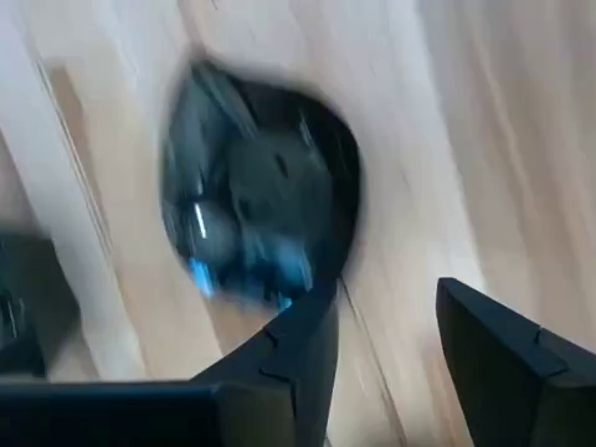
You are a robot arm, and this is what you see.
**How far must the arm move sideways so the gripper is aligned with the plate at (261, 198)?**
0.046 meters left to line up with the plate at (261, 198).

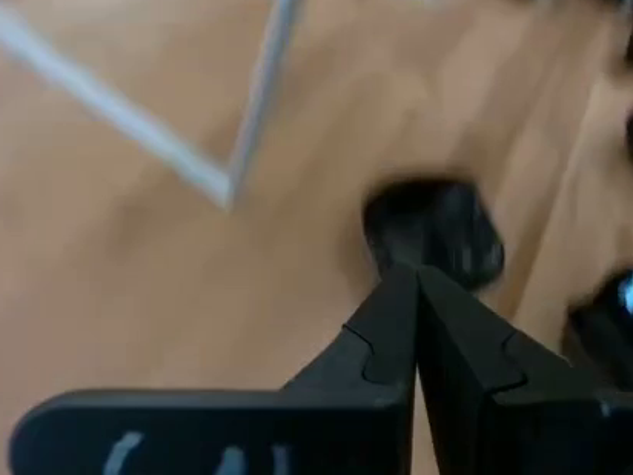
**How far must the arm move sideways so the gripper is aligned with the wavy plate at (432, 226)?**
0.022 meters right to line up with the wavy plate at (432, 226).

